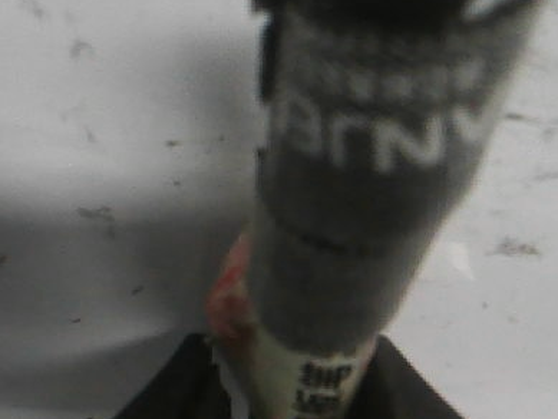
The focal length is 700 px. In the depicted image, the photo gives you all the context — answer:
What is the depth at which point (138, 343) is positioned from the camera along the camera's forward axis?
132mm

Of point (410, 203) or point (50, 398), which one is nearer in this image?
point (410, 203)

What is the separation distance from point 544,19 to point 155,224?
6.6 cm

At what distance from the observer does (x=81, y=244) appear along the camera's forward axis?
0.12 metres

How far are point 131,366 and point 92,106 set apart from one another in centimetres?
5.4

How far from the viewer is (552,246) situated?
0.376ft

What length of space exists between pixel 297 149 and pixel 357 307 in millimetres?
22

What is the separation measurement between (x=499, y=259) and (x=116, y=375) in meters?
0.07

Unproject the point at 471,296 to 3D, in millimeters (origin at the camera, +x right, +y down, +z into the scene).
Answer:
(33, 15, 121)

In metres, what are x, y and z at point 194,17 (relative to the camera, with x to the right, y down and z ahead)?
(-0.012, -0.026, 0.097)

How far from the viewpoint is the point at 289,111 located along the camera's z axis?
7.1 centimetres

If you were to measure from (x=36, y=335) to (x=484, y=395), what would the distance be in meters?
0.09

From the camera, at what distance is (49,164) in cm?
11.1

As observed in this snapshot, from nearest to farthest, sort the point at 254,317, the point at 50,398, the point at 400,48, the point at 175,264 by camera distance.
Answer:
the point at 400,48 < the point at 254,317 < the point at 175,264 < the point at 50,398

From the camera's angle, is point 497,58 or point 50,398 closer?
point 497,58

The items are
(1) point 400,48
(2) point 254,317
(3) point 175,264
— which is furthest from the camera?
(3) point 175,264

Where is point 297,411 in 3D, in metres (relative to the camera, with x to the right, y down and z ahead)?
(0.003, 0.028, 0.097)

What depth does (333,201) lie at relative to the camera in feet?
0.23

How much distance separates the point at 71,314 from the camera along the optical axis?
0.423ft

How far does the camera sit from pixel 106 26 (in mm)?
99

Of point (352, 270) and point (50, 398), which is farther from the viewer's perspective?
point (50, 398)

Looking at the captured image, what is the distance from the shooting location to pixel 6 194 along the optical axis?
0.12 m
